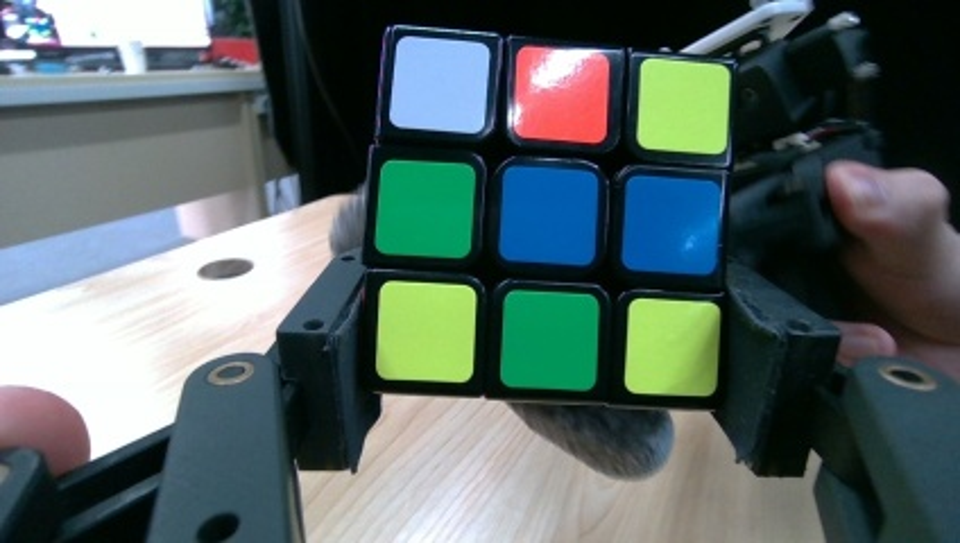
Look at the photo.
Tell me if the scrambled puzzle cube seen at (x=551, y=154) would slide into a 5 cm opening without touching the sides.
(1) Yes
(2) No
(2) No
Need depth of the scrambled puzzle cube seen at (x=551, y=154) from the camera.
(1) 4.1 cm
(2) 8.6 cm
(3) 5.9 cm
(2) 8.6 cm
